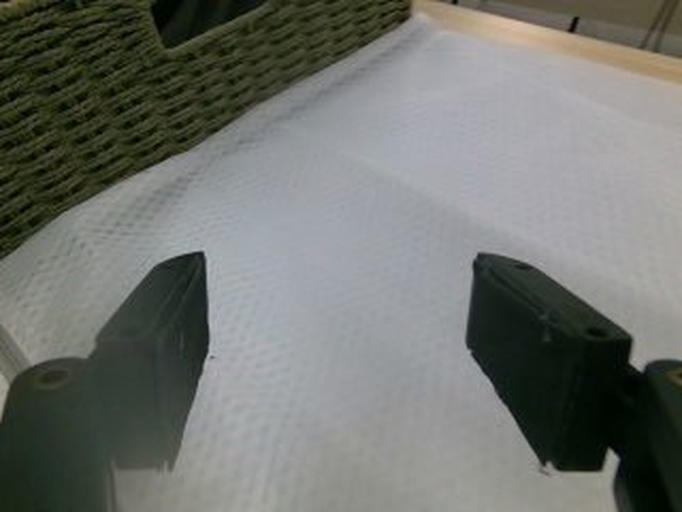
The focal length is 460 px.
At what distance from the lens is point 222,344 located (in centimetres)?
21.2

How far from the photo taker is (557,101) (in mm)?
323

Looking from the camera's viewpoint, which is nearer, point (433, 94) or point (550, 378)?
point (550, 378)

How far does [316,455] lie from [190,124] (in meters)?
0.215

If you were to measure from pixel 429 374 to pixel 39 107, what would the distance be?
0.230 m

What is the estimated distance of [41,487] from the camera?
4.6 cm

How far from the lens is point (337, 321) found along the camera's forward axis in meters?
0.219

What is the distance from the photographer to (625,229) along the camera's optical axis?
9.70 inches

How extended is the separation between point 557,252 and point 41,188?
0.898 feet

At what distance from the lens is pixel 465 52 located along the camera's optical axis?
14.70 inches

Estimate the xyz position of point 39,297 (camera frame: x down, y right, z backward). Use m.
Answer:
(0.022, -0.163, -0.234)

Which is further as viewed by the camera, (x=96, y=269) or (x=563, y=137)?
(x=563, y=137)

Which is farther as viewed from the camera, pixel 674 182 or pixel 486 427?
pixel 674 182

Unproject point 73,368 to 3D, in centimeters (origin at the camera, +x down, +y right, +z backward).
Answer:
(1.7, -3.9, -6.4)

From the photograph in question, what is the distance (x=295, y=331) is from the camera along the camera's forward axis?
0.709 ft

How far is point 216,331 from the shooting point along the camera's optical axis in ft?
0.713

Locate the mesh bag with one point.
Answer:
[401, 182]

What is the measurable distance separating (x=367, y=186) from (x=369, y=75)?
0.127 metres
